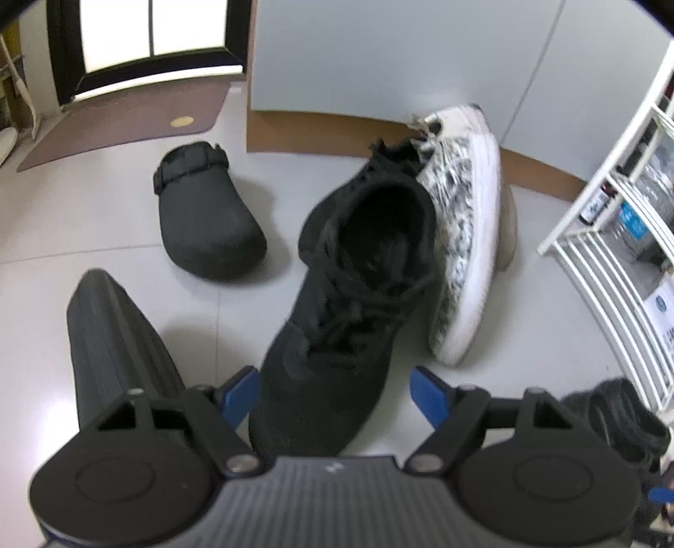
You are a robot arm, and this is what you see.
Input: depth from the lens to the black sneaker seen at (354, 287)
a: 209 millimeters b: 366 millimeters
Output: a
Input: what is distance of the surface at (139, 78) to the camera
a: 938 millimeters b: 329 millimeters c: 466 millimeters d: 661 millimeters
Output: d
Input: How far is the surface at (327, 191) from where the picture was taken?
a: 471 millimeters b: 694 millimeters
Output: a
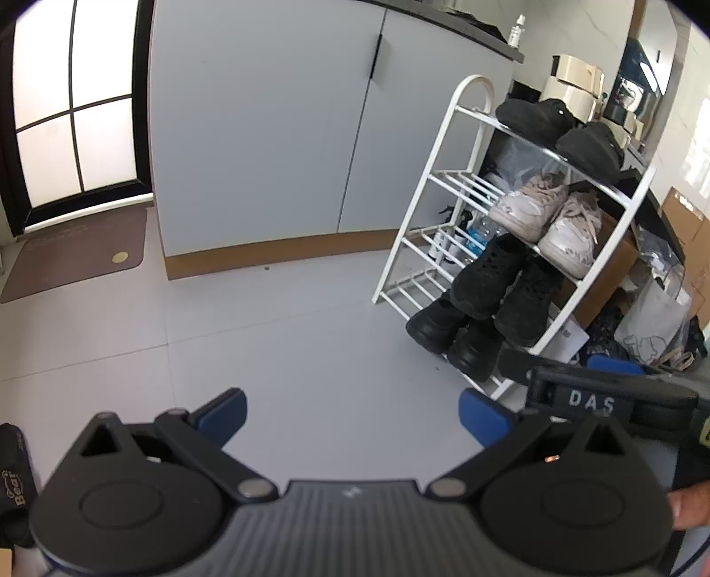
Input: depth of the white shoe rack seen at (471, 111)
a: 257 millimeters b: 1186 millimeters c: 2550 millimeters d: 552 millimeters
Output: d
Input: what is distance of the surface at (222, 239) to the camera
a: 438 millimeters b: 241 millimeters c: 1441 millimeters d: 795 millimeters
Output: d
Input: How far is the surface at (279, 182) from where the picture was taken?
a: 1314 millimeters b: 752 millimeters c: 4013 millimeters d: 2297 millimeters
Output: b
